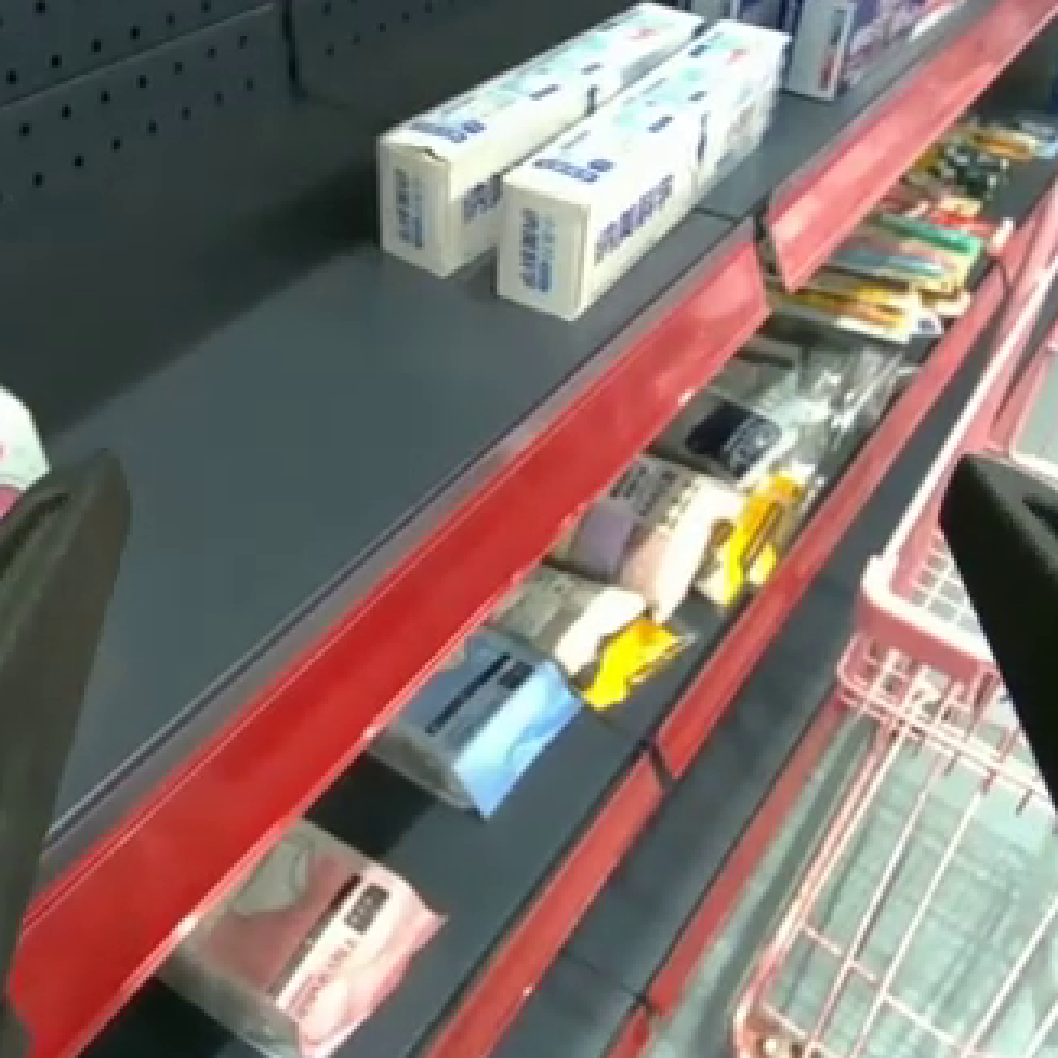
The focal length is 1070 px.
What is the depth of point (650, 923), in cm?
110.5
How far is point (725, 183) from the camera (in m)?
0.527
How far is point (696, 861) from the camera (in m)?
1.152
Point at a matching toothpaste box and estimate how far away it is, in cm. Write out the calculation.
Pixel: (488, 709)
Opposite edges: (425, 785), (539, 652)
Size in pixels = √((539 - 425)² + (785 - 652)²) = 175 px
Real size ≈ 12.8 cm
Depth = focal length · real size / size in pixels = 1070 · 12.8 / 175 = 78.3 cm
